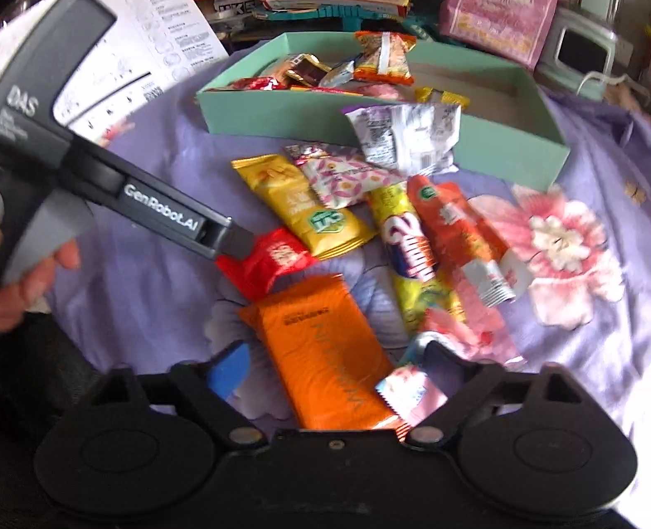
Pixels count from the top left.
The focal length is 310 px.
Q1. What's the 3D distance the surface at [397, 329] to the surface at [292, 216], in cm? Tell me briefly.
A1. As the crow flies, the surface at [397, 329] to the surface at [292, 216] is 10.6 cm.

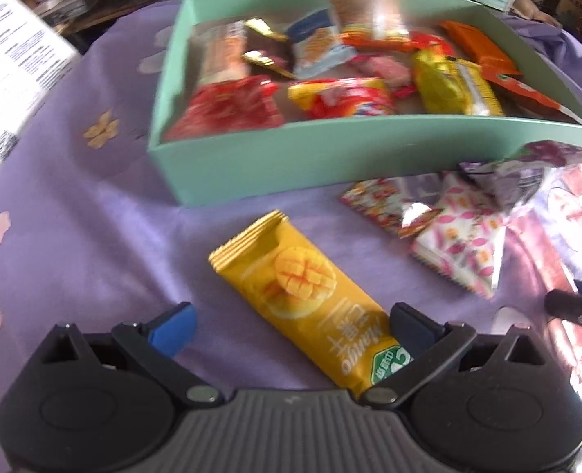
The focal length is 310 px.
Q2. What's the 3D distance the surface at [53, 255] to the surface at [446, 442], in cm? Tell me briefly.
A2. As the crow flies, the surface at [53, 255] to the surface at [446, 442] is 23.8 cm.

